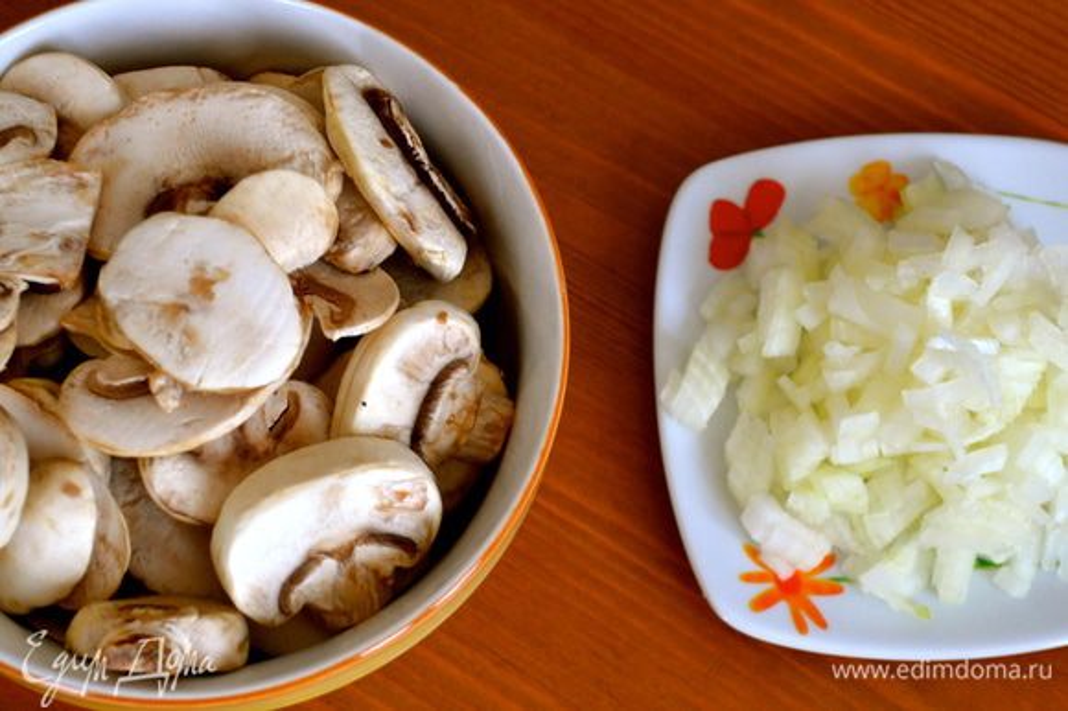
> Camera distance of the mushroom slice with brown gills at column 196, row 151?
37.9 cm
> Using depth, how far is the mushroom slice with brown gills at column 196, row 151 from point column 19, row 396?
6.1 cm
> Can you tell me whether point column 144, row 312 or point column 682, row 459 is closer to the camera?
Point column 144, row 312
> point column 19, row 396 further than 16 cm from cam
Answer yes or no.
Yes
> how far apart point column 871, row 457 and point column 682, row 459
4.6 cm
